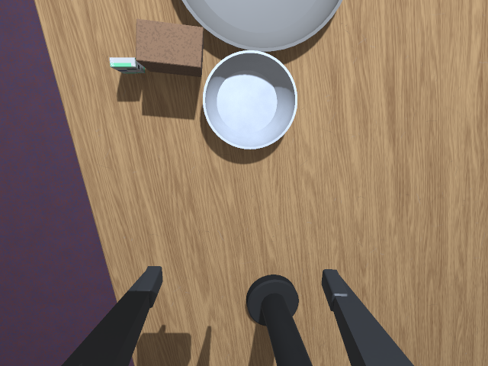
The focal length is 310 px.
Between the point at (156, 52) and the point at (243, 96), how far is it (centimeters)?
15.1
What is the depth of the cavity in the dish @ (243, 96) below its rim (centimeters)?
3.9
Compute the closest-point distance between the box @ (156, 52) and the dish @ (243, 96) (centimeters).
1.0
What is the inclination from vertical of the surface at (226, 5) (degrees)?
90
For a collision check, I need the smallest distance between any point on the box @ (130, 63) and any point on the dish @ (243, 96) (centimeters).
8.6
